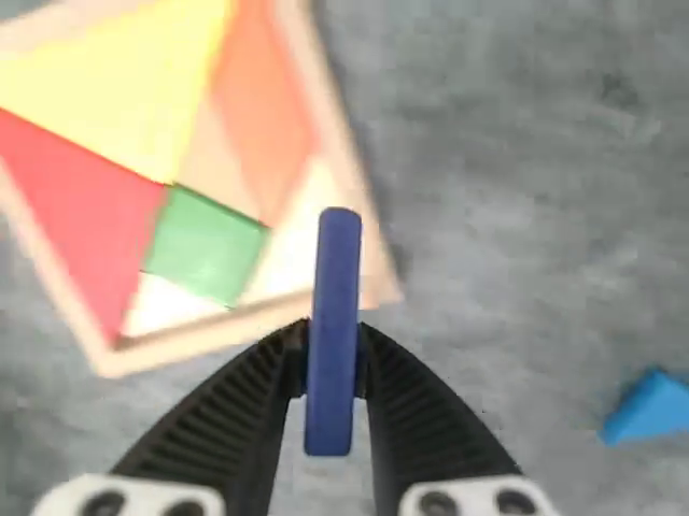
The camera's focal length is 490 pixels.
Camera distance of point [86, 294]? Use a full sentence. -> The distance between the lens and point [86, 294] is 0.181 meters.
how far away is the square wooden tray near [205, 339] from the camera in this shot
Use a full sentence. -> From the lens, the square wooden tray near [205, 339] is about 0.184 meters away.
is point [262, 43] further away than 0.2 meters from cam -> Nope.
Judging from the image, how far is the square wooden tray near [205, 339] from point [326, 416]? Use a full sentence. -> The square wooden tray near [205, 339] and point [326, 416] are 0.091 meters apart.
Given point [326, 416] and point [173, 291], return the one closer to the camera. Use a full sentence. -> Out of point [326, 416] and point [173, 291], closest to the camera is point [326, 416].
